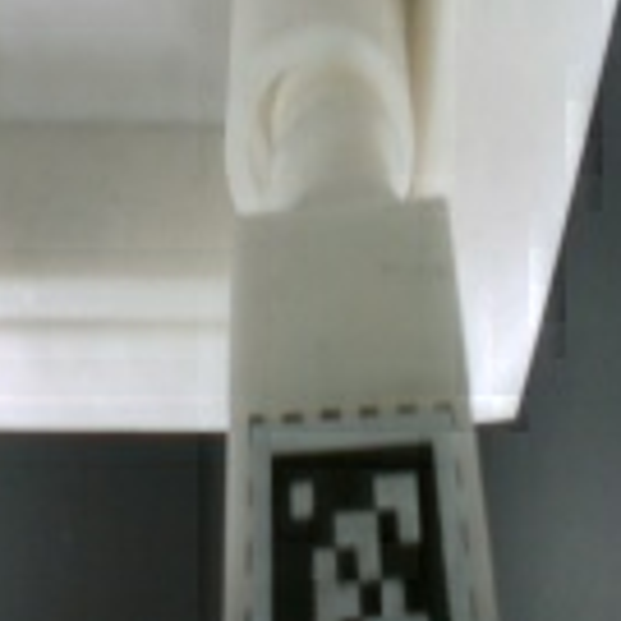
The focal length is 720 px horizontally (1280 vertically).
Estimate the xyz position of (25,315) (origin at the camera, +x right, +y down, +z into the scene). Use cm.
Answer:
(-5.8, 0.1, 15.0)

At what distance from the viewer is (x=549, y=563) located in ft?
0.826

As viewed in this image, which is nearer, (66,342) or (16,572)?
(66,342)

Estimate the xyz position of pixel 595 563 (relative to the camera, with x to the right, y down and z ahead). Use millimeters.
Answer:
(99, 49, 252)

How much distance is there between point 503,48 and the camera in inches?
4.69

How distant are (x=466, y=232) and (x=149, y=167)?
2.66 inches

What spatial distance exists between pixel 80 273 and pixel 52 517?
0.344 ft

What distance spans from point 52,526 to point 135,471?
0.035 m

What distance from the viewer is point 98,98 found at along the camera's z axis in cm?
15.6

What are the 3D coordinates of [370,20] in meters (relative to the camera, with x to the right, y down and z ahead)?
(0.010, -0.027, 0.120)

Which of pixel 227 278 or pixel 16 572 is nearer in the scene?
pixel 227 278

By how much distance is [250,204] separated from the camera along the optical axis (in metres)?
0.129

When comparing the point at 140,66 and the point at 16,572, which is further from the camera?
the point at 16,572

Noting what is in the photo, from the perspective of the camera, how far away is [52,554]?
247mm

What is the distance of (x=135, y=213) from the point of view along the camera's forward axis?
0.501 feet

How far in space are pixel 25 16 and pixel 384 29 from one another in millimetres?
76

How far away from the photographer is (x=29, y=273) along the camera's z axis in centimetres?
14.9

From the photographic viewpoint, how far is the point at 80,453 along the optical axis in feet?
0.729

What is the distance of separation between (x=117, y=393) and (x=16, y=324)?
22 millimetres

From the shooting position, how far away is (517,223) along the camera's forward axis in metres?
0.137

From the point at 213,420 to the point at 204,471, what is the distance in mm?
69
